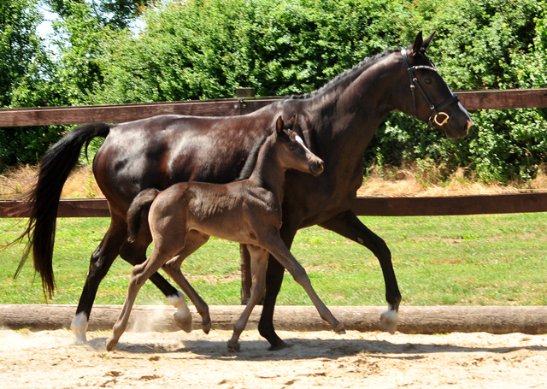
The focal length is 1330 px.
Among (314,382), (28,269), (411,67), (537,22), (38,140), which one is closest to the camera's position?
(314,382)

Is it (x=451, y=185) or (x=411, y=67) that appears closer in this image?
(x=411, y=67)

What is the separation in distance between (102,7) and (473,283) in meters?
42.2

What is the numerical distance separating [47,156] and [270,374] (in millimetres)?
3336

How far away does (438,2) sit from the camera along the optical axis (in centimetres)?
2489

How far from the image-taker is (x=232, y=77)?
24.8 metres

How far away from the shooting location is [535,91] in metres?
10.5

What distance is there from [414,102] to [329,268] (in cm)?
578

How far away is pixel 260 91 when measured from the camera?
24.6 metres

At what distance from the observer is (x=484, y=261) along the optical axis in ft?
49.8

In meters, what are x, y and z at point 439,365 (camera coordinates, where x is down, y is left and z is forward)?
(1.08, -1.05, 8.37)

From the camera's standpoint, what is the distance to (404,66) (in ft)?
31.0

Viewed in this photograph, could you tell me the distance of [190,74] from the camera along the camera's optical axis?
25.2 metres

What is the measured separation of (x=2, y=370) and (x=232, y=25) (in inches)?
716

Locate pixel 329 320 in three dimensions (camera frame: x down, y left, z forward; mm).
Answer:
(815, -363, 8625)

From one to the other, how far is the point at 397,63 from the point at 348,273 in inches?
206

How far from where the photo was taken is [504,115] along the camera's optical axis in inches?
826

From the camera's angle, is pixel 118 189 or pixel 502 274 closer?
pixel 118 189

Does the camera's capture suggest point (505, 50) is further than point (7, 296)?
Yes

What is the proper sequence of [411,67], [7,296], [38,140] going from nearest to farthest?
1. [411,67]
2. [7,296]
3. [38,140]

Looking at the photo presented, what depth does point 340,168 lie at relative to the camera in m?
9.56

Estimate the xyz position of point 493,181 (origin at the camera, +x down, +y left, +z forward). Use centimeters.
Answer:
(-21, -358, 2161)

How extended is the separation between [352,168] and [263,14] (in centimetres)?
1581
